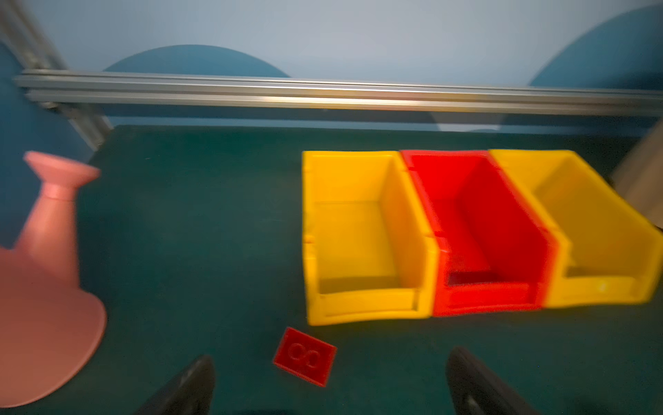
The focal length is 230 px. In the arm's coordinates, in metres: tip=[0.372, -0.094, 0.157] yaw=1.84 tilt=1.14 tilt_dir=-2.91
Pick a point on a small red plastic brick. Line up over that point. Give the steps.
Small red plastic brick: pixel (305, 355)
Where the gripper would land: (316, 382)
Error right in the picture ≈ -0.011 m
Error up in the picture ≈ 0.019 m
Picture right, in the arm's axes = (cos(yaw), sin(yaw)) = (cos(1.84), sin(1.84)) = (-0.266, 0.964)
Picture up, in the arm's axes = (-sin(yaw), cos(yaw)) = (-0.964, -0.266)
Move = error right × picture right + error up × picture up = -0.011 × (-0.266, 0.964) + 0.019 × (-0.964, -0.266) = (-0.015, -0.016) m
New position = tip + move = (0.372, -0.094) + (-0.015, -0.016) = (0.357, -0.110) m
Length of the move = √((-0.015)² + (-0.016)²) = 0.022 m
Lined up before moving (within 0.02 m)? 0.022 ≥ 0.02, so no
